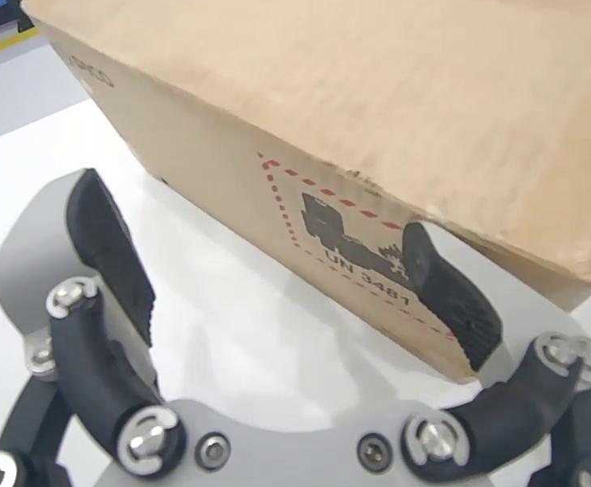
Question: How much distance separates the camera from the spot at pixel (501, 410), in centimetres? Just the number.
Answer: 7.0

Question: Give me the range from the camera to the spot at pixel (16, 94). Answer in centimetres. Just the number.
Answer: 152.5

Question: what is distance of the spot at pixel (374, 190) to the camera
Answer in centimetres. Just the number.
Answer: 11.4

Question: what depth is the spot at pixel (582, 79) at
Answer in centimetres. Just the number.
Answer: 10.0

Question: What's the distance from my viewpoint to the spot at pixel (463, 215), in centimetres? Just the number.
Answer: 10.0

